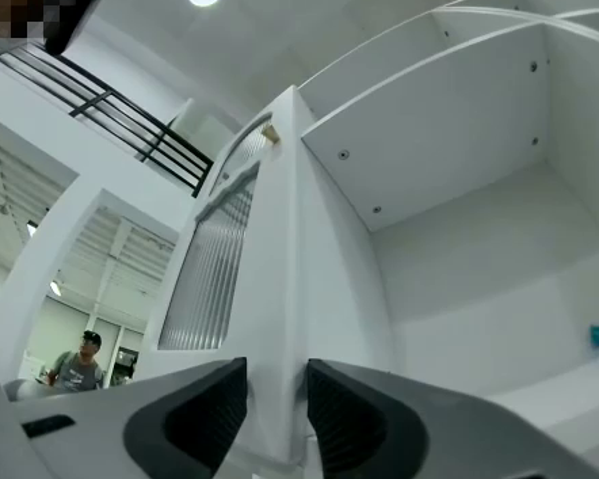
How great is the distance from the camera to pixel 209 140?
360.6 cm

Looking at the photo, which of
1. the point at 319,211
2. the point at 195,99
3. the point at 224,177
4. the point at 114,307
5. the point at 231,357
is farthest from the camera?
the point at 114,307

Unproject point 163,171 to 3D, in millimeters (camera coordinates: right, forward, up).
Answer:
(-1521, 2002, 812)

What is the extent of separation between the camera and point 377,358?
0.661ft

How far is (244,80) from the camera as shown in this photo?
290.9 centimetres

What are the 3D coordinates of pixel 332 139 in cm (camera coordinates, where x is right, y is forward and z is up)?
(4.7, 27.2, 13.8)

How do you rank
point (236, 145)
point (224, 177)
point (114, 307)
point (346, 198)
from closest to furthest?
1. point (346, 198)
2. point (224, 177)
3. point (236, 145)
4. point (114, 307)

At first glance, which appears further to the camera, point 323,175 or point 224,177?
point 224,177

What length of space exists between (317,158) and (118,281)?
395.4 cm

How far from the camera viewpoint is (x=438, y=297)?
0.929 ft

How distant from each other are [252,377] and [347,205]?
0.951ft

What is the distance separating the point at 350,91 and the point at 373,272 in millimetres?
452

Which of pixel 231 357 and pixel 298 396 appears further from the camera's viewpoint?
pixel 231 357

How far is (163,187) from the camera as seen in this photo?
1614 millimetres

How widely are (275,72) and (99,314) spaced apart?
23.553ft

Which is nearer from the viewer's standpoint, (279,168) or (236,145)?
(279,168)

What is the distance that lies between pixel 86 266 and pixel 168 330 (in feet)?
12.072

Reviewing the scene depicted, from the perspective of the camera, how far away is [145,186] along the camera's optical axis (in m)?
1.467

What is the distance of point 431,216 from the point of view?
14.11 inches

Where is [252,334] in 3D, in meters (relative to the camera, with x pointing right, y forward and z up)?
(-0.031, 0.125, -0.064)

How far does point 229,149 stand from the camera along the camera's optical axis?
0.515 meters

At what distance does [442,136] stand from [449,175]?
0.078m

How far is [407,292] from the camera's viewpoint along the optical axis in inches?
12.52
